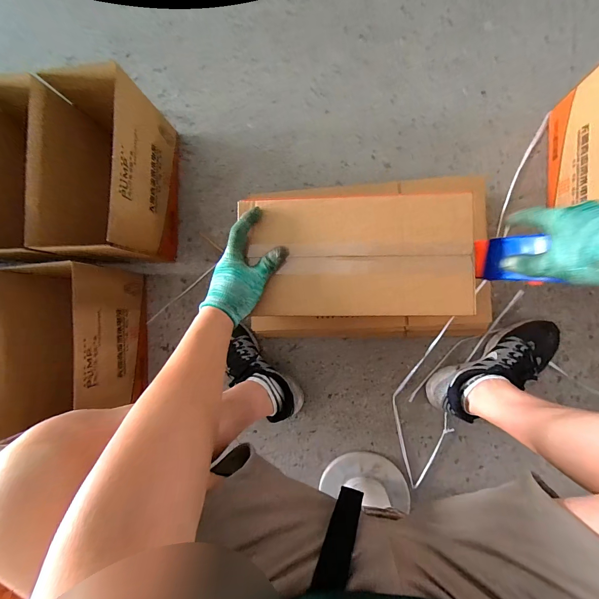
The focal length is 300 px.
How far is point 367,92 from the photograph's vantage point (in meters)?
0.71

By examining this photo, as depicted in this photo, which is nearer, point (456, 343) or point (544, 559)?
point (544, 559)

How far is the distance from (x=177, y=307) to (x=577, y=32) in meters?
1.08

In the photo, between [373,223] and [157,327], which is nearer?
[373,223]

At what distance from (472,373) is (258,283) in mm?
463

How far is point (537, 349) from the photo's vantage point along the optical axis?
60.4 cm

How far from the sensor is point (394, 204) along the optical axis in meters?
0.42

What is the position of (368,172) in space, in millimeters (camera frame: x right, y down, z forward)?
(163, -302, 717)

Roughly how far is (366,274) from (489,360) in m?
0.36

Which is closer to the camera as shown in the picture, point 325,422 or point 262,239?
point 262,239

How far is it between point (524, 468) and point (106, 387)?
88.6 cm

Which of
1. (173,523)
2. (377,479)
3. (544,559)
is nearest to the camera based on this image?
(173,523)

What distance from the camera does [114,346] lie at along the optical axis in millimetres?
654

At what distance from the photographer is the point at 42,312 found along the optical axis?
73.2 cm

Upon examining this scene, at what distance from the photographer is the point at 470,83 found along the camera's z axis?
69.4 centimetres

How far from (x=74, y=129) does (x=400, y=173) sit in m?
0.74

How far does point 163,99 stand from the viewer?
0.78 meters

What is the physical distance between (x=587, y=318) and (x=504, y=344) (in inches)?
8.34

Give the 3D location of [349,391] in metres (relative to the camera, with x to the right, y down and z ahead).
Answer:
(0.117, 0.215, 0.702)

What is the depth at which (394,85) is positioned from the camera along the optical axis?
27.67 inches

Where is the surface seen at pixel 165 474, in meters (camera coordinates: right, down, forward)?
(-0.110, 0.144, 0.249)

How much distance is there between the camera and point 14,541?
0.891 feet

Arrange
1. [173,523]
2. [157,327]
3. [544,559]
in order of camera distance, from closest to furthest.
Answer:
[173,523], [544,559], [157,327]
